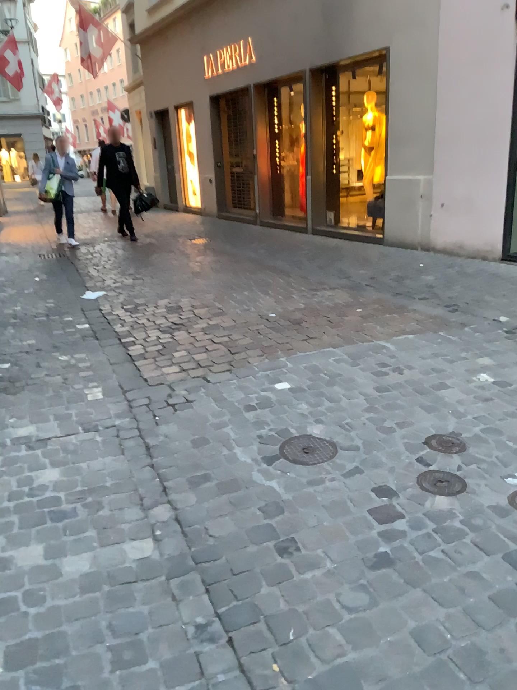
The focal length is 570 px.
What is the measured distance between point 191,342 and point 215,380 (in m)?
0.75

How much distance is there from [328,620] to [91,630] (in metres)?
0.66

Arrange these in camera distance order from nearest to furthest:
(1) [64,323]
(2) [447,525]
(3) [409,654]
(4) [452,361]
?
(3) [409,654] → (2) [447,525] → (4) [452,361] → (1) [64,323]

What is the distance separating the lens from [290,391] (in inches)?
122

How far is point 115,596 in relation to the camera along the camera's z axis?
1.74 meters

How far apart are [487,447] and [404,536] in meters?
0.73

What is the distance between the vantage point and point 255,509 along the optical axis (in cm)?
211

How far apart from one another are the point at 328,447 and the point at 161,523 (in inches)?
31.9

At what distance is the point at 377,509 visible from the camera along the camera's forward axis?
2.05 meters

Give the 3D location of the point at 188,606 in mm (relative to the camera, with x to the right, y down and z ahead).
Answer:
(-203, 792, 1691)

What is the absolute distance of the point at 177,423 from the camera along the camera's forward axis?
9.32ft

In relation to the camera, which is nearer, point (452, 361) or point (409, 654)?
point (409, 654)

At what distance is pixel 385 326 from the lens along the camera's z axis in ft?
13.5

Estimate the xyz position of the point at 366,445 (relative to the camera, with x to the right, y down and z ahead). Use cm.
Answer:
(47, 47, 250)

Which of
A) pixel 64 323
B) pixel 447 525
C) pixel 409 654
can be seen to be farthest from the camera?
pixel 64 323

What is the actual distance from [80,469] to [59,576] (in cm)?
67

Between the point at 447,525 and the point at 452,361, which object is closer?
the point at 447,525

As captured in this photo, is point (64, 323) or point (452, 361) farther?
point (64, 323)

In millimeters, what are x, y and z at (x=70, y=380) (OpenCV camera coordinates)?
(-1127, 256, 3449)

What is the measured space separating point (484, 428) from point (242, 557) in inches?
51.8

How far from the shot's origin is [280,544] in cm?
191

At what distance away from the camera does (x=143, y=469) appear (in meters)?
2.44

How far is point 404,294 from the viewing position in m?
4.97
